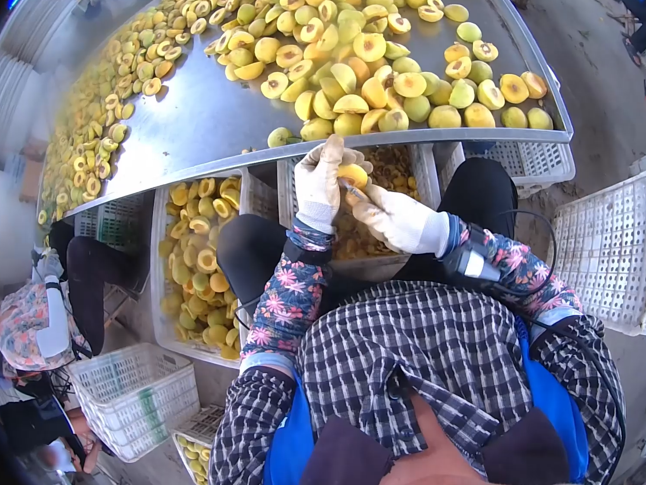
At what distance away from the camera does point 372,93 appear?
1.264 feet

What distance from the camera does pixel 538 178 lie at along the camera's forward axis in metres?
0.483

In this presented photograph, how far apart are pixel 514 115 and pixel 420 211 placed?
31.0 cm

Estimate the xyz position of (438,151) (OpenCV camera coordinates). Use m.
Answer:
(0.256, -0.203, 0.529)

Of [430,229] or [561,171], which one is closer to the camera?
[430,229]

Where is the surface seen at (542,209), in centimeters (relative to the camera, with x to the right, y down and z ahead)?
(72.7, -10.3, 66.1)

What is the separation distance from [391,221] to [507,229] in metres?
0.256

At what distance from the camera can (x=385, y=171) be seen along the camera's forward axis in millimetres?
732

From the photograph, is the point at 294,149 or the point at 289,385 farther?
the point at 294,149

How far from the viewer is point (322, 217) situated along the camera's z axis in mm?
329

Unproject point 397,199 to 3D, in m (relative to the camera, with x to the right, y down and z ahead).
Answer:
(0.091, -0.054, 0.317)

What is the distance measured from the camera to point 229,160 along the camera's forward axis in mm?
454

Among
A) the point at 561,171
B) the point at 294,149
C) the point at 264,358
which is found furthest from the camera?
the point at 561,171

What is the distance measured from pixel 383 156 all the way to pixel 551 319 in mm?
661

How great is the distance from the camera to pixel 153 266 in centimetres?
70.4

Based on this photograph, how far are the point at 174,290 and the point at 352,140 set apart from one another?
713 mm

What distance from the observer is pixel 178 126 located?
0.570 meters

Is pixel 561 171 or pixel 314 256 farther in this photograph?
pixel 561 171

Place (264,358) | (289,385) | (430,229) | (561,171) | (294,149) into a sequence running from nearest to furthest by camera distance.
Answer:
1. (289,385)
2. (430,229)
3. (264,358)
4. (294,149)
5. (561,171)

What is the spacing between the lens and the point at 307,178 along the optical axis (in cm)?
32.1

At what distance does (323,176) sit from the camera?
12.12 inches

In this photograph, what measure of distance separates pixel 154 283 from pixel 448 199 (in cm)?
83.4

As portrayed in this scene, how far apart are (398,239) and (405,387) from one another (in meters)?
0.169
